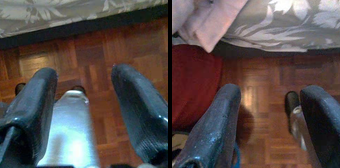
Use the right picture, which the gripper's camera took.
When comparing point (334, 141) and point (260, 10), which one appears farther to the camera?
point (260, 10)

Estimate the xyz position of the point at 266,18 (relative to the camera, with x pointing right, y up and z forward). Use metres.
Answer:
(0.022, 0.139, 0.297)

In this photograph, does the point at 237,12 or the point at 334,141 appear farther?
the point at 237,12

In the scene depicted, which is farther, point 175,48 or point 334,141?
point 175,48

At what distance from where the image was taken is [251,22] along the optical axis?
31.1 cm

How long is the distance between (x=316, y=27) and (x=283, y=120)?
0.457m

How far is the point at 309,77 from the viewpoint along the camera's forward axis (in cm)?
65.5

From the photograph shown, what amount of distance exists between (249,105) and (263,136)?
16.4cm

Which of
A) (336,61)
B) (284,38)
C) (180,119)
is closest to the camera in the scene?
(284,38)

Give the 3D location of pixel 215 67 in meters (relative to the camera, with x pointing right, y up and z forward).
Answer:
(-0.177, 0.070, 0.613)

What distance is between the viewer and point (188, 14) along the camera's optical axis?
23.0 cm

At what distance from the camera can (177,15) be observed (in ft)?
0.714

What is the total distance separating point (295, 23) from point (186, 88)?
0.377 m

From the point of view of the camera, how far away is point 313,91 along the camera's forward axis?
0.291 ft

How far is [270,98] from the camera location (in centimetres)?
67.2

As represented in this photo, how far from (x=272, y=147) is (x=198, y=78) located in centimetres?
46.5

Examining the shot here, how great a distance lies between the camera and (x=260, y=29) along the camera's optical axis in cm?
33.6

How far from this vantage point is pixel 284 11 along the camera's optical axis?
0.282 m

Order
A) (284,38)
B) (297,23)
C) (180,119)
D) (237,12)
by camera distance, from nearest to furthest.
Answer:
(237,12), (297,23), (284,38), (180,119)

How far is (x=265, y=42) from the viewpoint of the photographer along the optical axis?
0.400 metres

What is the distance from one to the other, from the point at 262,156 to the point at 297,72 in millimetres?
439

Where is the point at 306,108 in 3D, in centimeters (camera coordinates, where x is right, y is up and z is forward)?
(3.4, -1.6, 9.2)

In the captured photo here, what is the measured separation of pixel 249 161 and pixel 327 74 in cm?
56.4
